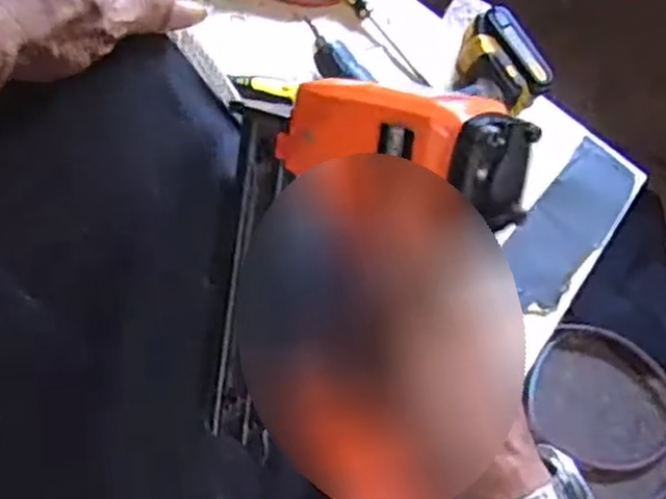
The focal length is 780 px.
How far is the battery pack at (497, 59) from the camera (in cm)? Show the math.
Endpoints: (461, 40), (553, 77)
Physical size: about 11.2 cm
Size in pixels = sqrt((553 - 461)^2 + (77 - 40)^2) = 99 px
Depth = focal length * physical size / size in pixels = 780 * 11.2 / 99 = 88.2 cm
